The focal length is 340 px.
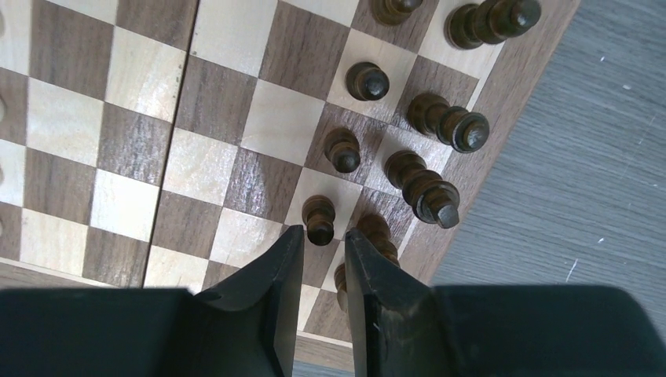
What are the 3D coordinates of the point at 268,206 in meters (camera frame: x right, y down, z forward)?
(-0.029, 0.007, 0.162)

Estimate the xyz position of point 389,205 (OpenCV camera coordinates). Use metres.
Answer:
(0.029, 0.006, 0.165)

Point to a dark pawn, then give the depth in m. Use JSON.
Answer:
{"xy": [320, 221], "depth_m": 0.145}

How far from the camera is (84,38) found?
0.434 ft

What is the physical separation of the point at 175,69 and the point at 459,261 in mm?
184

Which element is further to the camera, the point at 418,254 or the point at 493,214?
the point at 493,214

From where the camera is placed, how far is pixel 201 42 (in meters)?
0.14

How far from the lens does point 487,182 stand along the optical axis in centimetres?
19.0

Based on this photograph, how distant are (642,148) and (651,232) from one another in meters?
0.06

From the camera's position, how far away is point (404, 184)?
131 mm

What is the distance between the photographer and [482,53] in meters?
0.14

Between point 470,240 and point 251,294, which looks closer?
point 251,294

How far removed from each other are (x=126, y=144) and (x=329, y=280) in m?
0.12

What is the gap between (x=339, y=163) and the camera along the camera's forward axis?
0.13 m

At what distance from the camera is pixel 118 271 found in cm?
17.1

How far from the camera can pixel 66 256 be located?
0.547 feet

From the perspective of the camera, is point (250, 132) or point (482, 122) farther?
point (250, 132)

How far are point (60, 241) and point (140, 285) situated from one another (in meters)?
0.04
